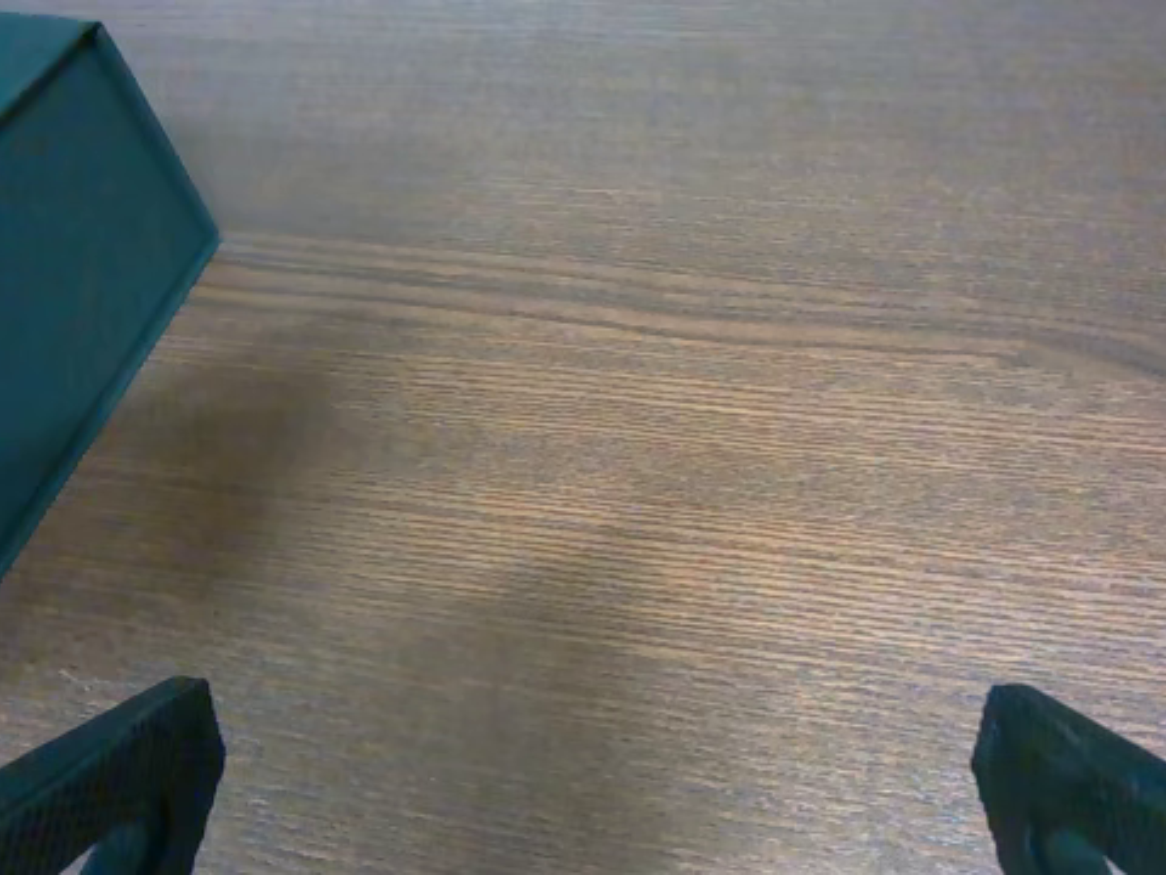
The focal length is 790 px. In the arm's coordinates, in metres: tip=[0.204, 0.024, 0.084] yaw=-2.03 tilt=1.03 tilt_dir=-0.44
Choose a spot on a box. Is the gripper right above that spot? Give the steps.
Box: pixel (23, 239)
Going straight down, the gripper lands at: (613, 837)
Gap right in the image ≈ -0.155 m
Gap up in the image ≈ 0.135 m
Image right, in the arm's axes = (cos(yaw), sin(yaw)) = (cos(-2.03), sin(-2.03)) = (-0.443, -0.896)
Image up, in the arm's axes = (-sin(yaw), cos(yaw)) = (0.896, -0.443)
Move = gap right × image right + gap up × image up = -0.155 × (-0.443, -0.896) + 0.135 × (0.896, -0.443) = (0.190, 0.079) m
New position = tip + move = (0.204, 0.024) + (0.190, 0.079) = (0.394, 0.103) m
Distance to move = √(0.190² + 0.079²) = 0.206 m
Lined up (within 0.02 m)? 0.206 ≥ 0.02, so no
